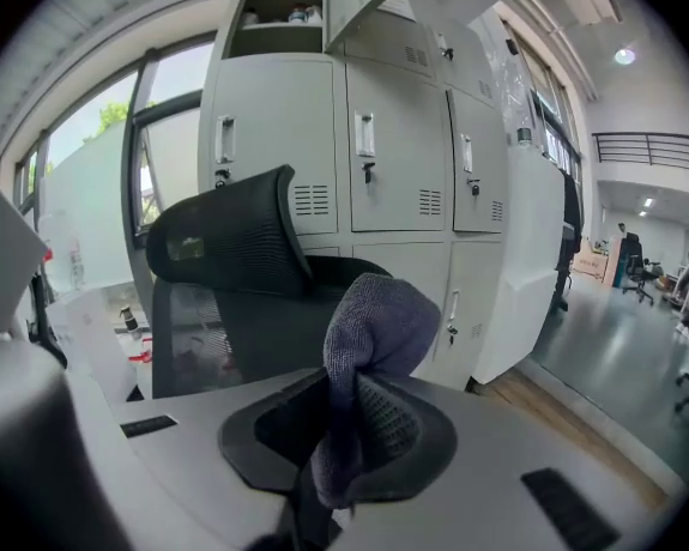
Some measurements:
Prompt: Give an estimate of the distance between the bunched grey-blue knit cloth at 367,327 and the surface at 277,327. (Unit: centimetres) Tell me briefly.
Response: Around 18.0cm.

Prompt: I'd like the distance from the camera to the surface at 277,327. (Unit: centimetres) Tell me briefly.
Response: Its depth is about 23.8cm.

Prompt: Say how far the surface at 440,177 is from the surface at 452,186. (Unit: centimetres) Tell me briefly.
Response: Just about 4.8cm.

Prompt: Who is nearer to the camera, the surface at 452,186 or the bunched grey-blue knit cloth at 367,327? Tell me briefly.
Response: The bunched grey-blue knit cloth at 367,327 is in front.

Prompt: Order the surface at 216,176 and the surface at 440,177 by distance to the camera: which is closest? Tell me briefly.
Response: The surface at 216,176 is the nearer one.

